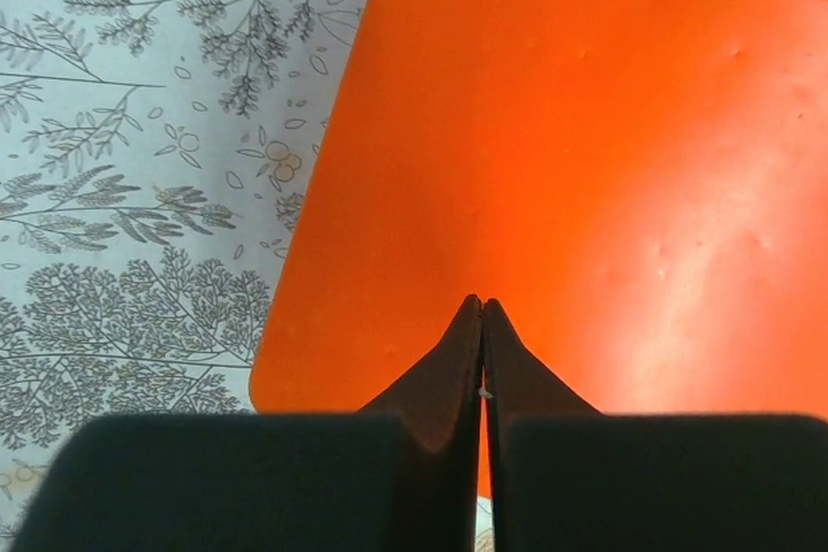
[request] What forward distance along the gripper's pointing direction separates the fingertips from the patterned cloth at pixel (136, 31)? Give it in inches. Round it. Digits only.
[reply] 5
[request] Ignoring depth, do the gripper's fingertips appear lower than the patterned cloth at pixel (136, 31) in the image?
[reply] yes
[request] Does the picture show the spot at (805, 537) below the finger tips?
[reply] yes
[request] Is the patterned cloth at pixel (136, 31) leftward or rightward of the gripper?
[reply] left
